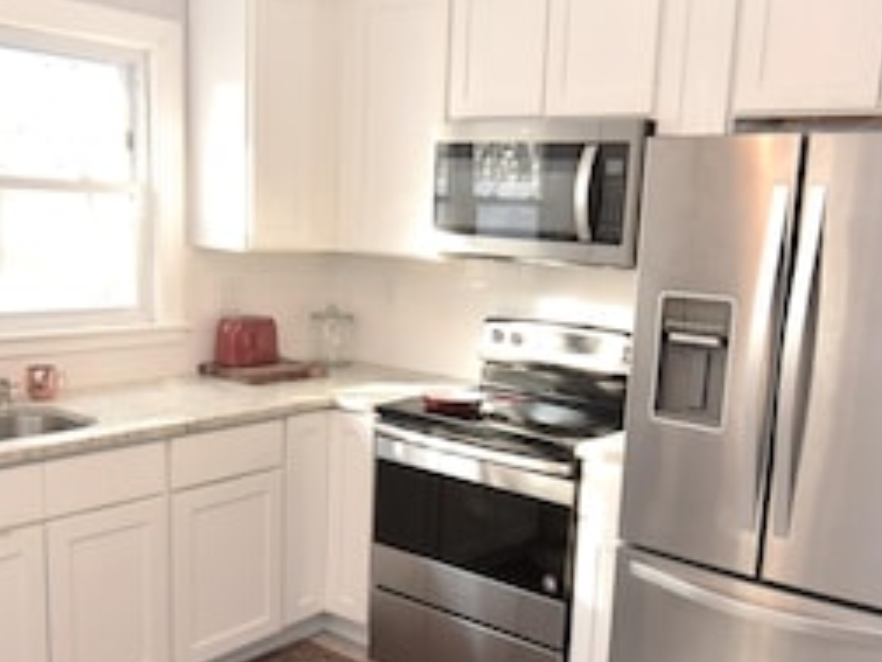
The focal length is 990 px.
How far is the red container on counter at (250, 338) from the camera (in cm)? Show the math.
Edge pixels: (212, 341), (279, 342)
Actual size ~ 26.2 cm
Size in pixels = sqrt((279 - 212)**2 + (342 - 341)**2) = 67 px
Depth = focal length * actual size / size in pixels = 990 * 26.2 / 67 = 387.1 cm
